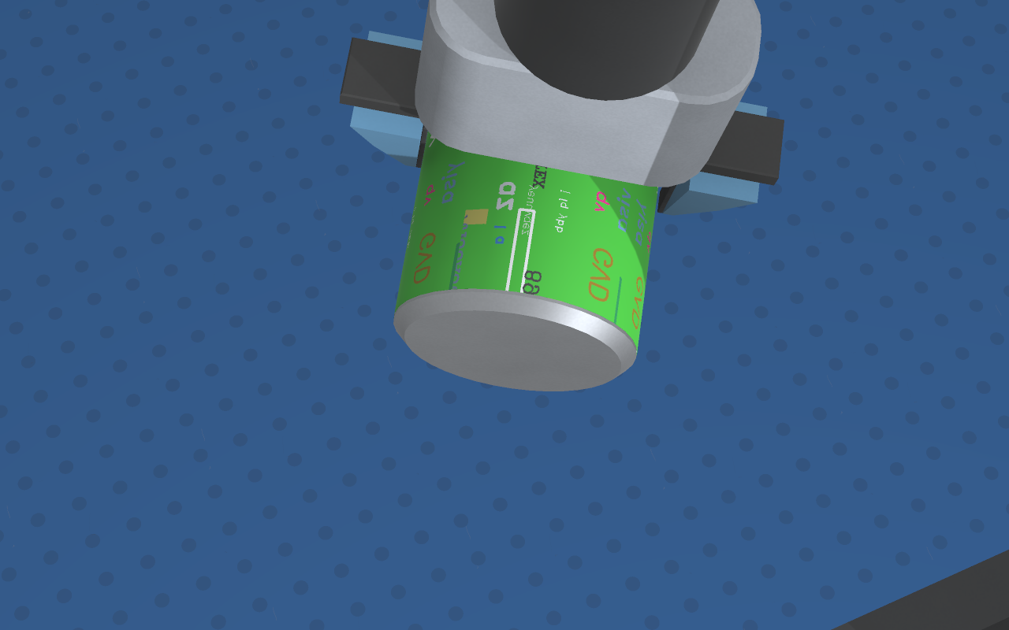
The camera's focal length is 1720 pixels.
The distance from the camera to the spot at column 471, row 106 comes out to 450 mm.
The distance from the camera to the spot at column 44, row 357 comes out to 1597 mm.
The distance from the camera to the spot at column 562, row 397 comes out to 1586 mm.
The distance from the camera to the spot at column 574, row 342 comes out to 502 mm.
The distance from the camera to the spot at column 625, row 186 comes out to 510 mm.
